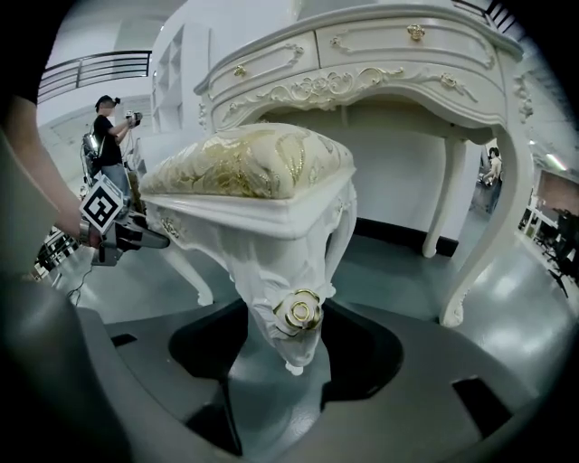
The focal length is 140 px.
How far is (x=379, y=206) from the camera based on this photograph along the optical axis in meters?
0.67

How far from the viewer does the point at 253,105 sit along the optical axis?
0.35 m

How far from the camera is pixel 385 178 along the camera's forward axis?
57.2 centimetres

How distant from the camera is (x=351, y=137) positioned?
0.56m

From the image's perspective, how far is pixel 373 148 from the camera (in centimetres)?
53.5

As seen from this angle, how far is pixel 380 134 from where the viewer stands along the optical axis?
48.2cm

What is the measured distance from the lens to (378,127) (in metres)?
0.47

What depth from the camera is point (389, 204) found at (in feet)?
2.05

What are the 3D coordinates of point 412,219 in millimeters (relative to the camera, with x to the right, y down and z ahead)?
(687, -58, 591)

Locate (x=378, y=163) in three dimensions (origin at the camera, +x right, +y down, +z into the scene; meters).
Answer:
(0.445, -0.327, 0.555)

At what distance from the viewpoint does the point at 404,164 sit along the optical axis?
48.4 cm

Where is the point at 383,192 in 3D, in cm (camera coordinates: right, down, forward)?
(49.8, -19.7, 61.4)
